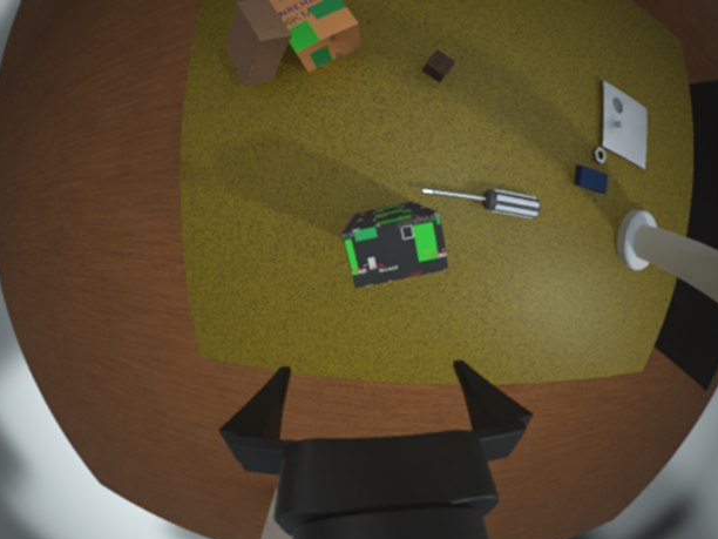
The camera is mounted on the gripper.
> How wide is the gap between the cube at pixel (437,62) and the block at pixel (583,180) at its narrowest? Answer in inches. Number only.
7.7
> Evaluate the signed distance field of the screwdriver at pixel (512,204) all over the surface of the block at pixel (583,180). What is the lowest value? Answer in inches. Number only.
2.7
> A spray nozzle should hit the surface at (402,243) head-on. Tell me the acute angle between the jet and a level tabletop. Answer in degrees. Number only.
90
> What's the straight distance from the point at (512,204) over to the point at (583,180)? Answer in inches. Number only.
4.7
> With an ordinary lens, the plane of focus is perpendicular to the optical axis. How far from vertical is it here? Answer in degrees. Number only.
73
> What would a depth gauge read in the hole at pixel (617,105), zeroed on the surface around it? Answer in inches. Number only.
0.3
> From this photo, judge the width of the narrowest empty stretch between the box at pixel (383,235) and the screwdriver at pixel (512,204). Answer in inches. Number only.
0.5
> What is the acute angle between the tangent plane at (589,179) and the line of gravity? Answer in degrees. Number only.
90
